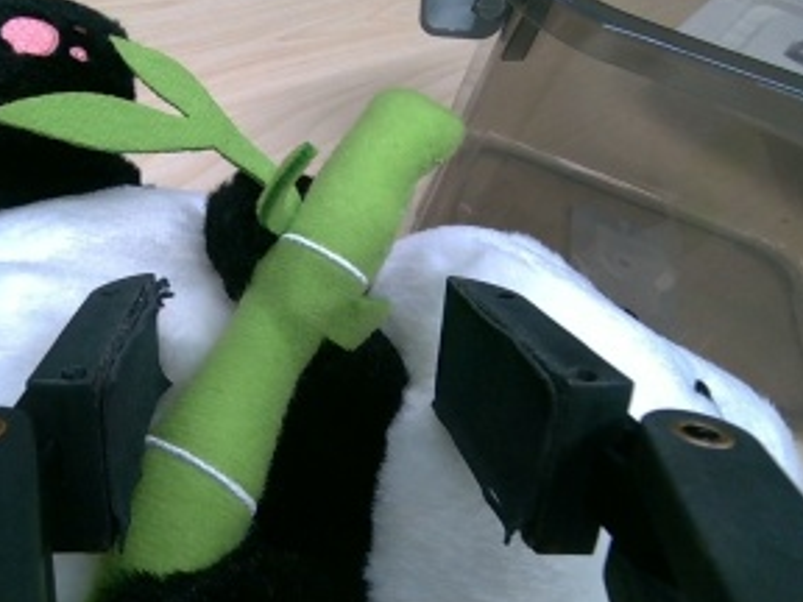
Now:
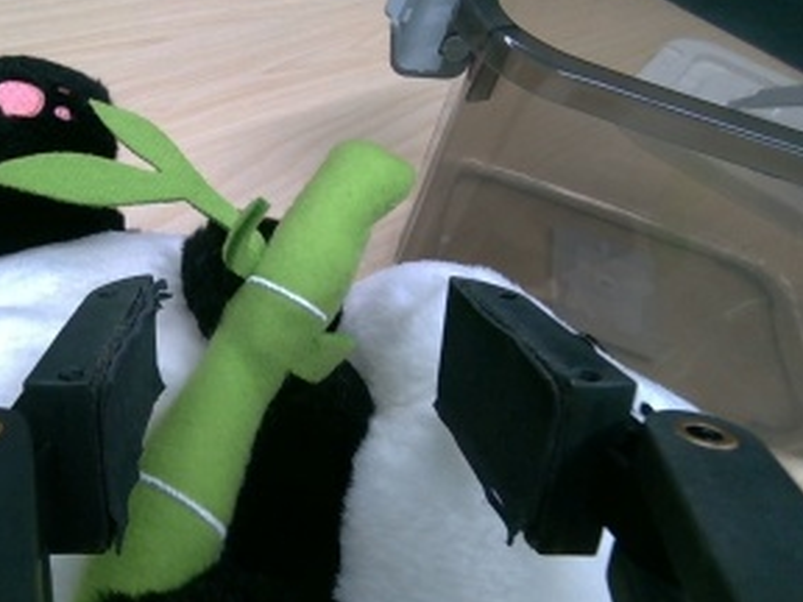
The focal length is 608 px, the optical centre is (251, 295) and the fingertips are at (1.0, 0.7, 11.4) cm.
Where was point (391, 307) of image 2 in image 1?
[427, 273]
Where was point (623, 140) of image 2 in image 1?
[657, 108]
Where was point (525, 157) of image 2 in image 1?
[552, 130]
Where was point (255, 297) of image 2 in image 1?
[291, 255]
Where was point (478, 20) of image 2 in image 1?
out of view
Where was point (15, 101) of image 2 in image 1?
[27, 39]
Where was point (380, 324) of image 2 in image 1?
[415, 290]
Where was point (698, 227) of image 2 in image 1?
[719, 208]
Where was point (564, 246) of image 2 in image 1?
[583, 224]
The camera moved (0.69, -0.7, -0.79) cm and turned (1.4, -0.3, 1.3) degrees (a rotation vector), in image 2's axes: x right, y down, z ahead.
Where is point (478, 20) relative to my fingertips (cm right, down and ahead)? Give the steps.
In image 1: out of view, so can't triangulate
Depth ≈ 17.8 cm
Right of the camera = (x - centre x) × depth / focal length = (478 - 251) × 17.8 / 608 = 6.6 cm
Down from the camera = (y - centre y) × depth / focal length = (20 - 295) × 17.8 / 608 = -8.1 cm
Offset = (right, down, depth) - fingertips = (6.6, -8.1, 17.8) - (1.0, 0.7, 11.4) = (5.6, -8.8, 6.4) cm
Between the fingers? no
